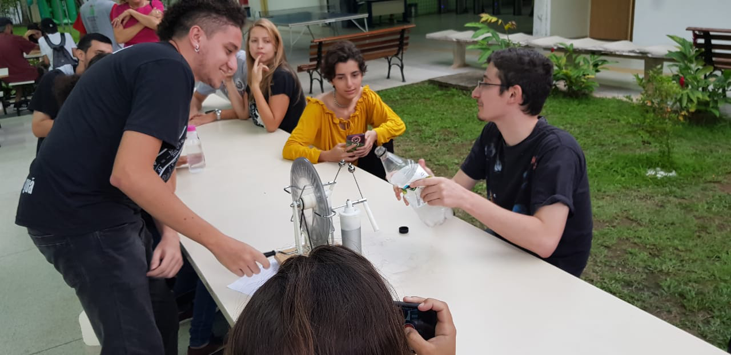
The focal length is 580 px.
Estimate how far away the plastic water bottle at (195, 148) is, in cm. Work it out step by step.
Opposite edges: (188, 125), (198, 171)
Physical size ≈ 23.2 cm
Size in the image = √((198 - 188)² + (171 - 125)²) = 47 px
Distance = focal length · physical size / size in the image = 580 · 23.2 / 47 = 286.3 cm
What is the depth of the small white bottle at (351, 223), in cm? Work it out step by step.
Opposite edges: (349, 199), (354, 251)
Physical size ≈ 15.9 cm
Size in the image = √((354 - 349)² + (251 - 199)²) = 52 px
Distance = focal length · physical size / size in the image = 580 · 15.9 / 52 = 177.3 cm
